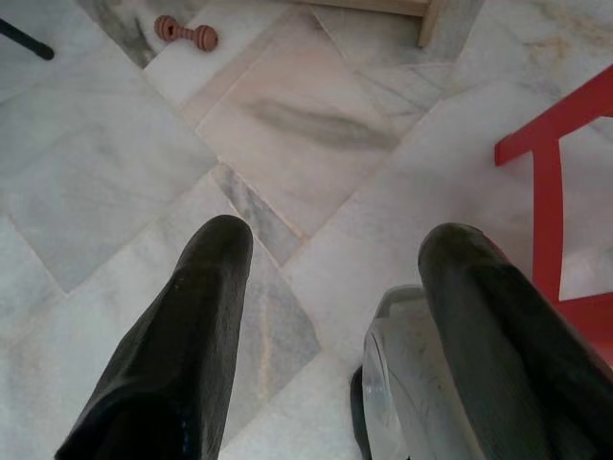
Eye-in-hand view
Prompt: Tell me the distance from the viewpoint to pixel <104, 87>. Give it in mm. Answer in a sentence.
Response: The camera is 709mm from pixel <104, 87>.

Prompt: By what amount is pixel <293, 417> deeper than pixel <500, 309> in mm? Tell me briefly.
Response: Around 486mm deeper.

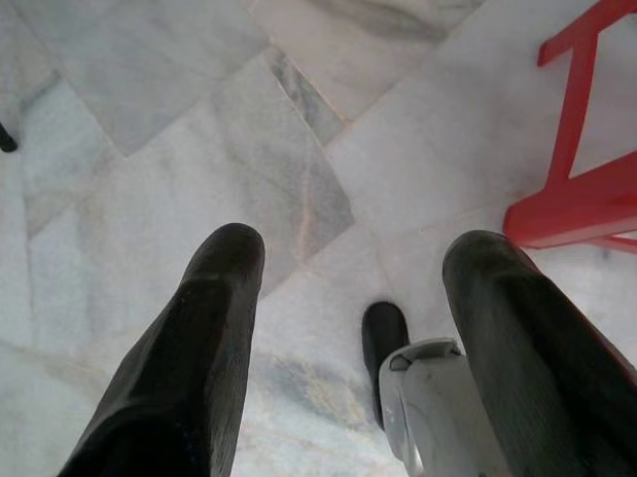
Prompt: Tell me the distance from the viewpoint to pixel <618, 321>. Give it in mm. Answer in a sentence.
Response: The camera is 646mm from pixel <618, 321>.

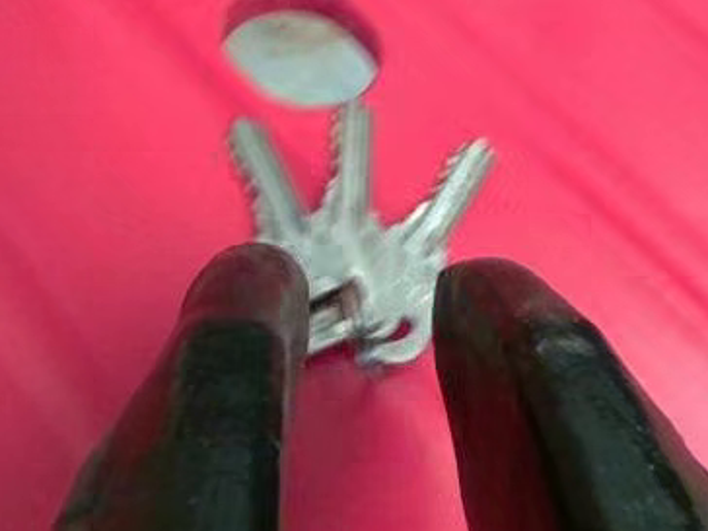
Prompt: Tell me the distance from the viewpoint to pixel <34, 43>. Give it in mm. Answer in a sentence.
Response: The camera is 140mm from pixel <34, 43>.

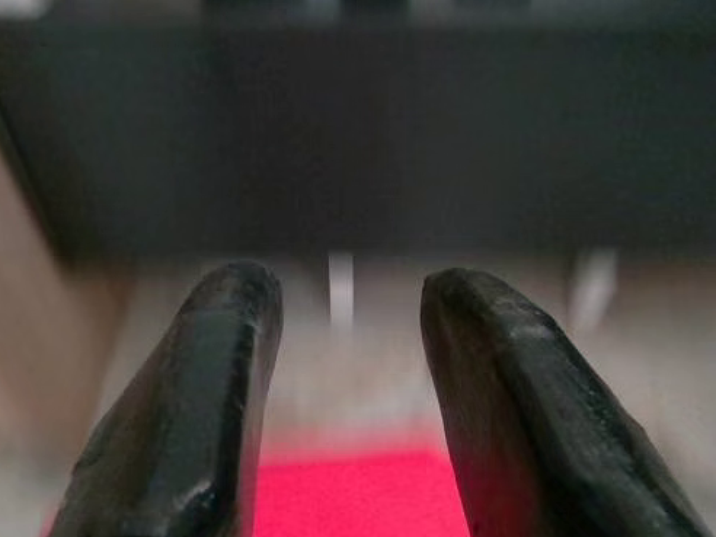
Prompt: Tell me the distance from the viewpoint to pixel <707, 438>. Give it in mm. Answer in a sentence.
Response: The camera is 849mm from pixel <707, 438>.

